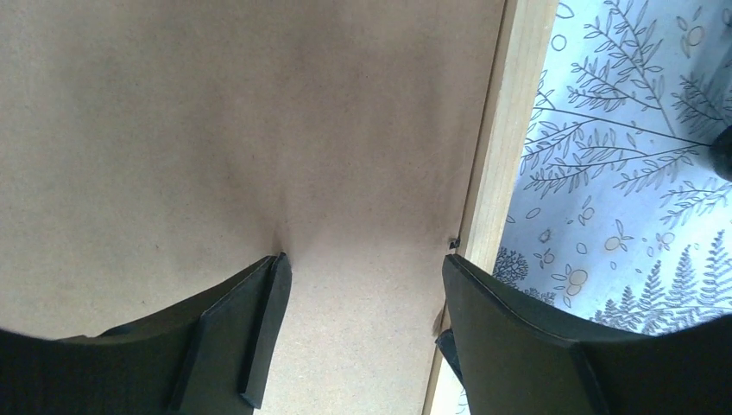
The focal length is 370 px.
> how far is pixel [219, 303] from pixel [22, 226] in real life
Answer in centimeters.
9.3 centimeters
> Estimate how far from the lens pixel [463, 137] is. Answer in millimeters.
141 millimeters
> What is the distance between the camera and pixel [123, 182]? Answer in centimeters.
12.7 centimeters
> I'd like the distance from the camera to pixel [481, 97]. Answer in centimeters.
13.6 centimeters
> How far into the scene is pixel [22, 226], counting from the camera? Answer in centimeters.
12.7 centimeters
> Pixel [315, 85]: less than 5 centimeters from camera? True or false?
False
